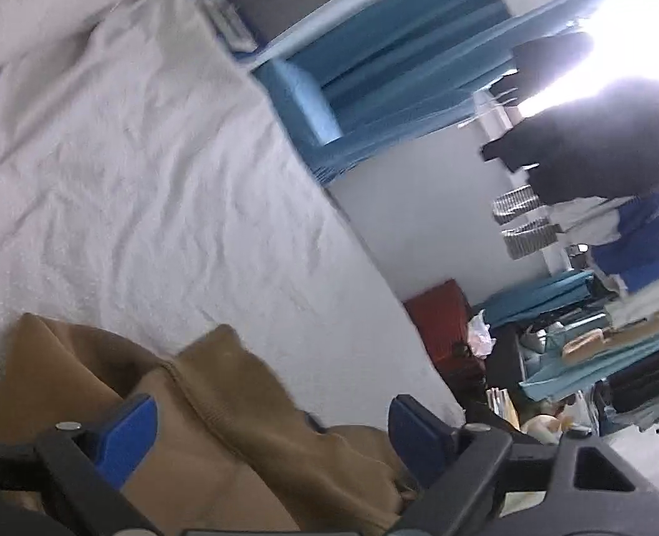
| the cluttered clothes rack near 649,252 camera depth | 1.4 meters |
| the bed near 101,165 camera range | 0.4 meters |
| farther item, pixel 461,233 vs pixel 287,227 | pixel 461,233 |
